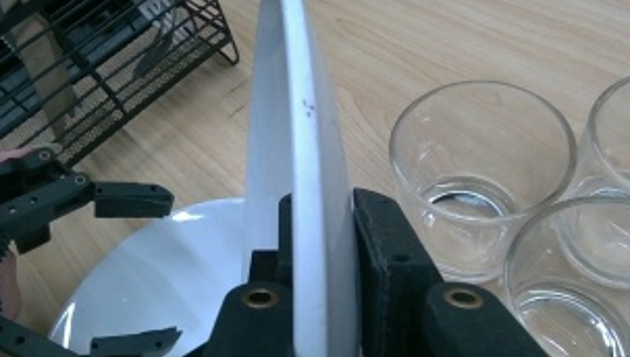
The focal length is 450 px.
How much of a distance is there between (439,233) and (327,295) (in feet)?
0.65

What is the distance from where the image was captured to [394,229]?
0.09m

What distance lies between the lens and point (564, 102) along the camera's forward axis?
296 mm

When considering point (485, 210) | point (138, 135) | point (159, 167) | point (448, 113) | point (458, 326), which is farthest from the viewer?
point (138, 135)

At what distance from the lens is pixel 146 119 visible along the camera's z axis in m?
0.36

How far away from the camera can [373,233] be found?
3.44 inches

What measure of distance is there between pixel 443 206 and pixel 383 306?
198 millimetres

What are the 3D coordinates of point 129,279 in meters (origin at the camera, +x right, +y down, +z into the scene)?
(-0.112, 0.061, 0.265)

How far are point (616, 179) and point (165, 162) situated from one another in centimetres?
27.4

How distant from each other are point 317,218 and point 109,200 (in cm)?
18.5

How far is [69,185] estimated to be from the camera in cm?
21.5

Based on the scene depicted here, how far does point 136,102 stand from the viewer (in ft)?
1.12

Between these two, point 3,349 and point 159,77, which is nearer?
point 3,349

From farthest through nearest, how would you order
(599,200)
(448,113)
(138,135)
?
(138,135)
(448,113)
(599,200)

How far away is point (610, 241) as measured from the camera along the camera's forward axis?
22.6cm

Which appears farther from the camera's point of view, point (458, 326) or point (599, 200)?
point (599, 200)

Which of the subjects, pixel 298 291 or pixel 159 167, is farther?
pixel 159 167

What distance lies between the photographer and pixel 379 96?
328 mm

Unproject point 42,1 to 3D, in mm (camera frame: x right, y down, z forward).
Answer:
(-150, -98, 244)

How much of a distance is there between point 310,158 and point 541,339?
19.6cm

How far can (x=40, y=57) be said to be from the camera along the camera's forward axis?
265 mm

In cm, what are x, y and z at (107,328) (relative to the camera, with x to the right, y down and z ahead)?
(-12.1, 8.8, 25.2)

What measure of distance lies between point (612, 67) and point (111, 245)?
13.90 inches
